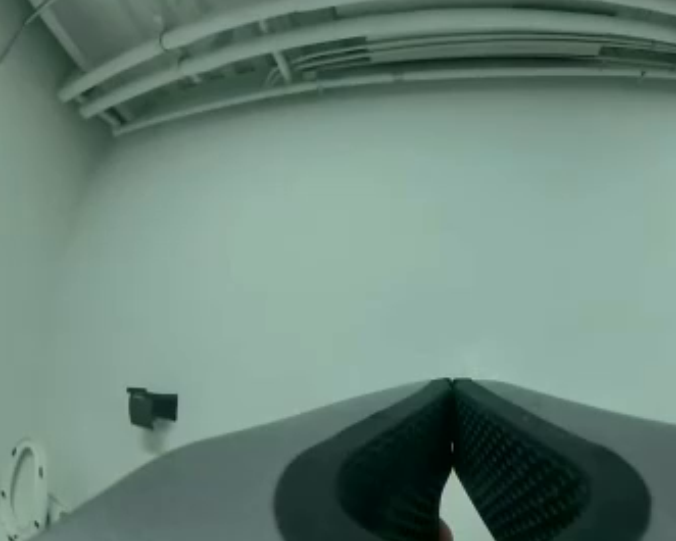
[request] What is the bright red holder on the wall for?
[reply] The wall fixture is black, not red; its use is unclear.
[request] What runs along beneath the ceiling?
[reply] Long pale pipes.
[request] I'd like to know how much farther the point at 397,156 is than the point at 501,299 from where the camera is. Report lengths in metres. Digits only.
[reply] 0.36
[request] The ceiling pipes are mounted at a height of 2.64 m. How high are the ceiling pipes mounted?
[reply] 2.64 m
[request] Is the point at 168,297 less than 0.6 m out from the lens?
[reply] No
[request] How much further from the lens than the bare white wall at 468,221 is the point at 248,239, in metres? Digits only.
[reply] 0.33
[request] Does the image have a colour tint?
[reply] Yes, the whole image has a dull greenish tint.
